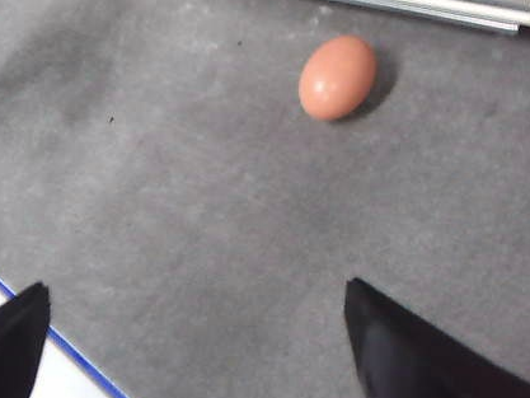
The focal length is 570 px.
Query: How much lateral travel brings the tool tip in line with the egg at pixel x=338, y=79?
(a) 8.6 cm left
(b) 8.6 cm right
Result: (b) 8.6 cm right
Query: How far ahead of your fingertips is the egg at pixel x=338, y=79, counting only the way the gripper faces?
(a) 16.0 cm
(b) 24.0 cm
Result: (b) 24.0 cm
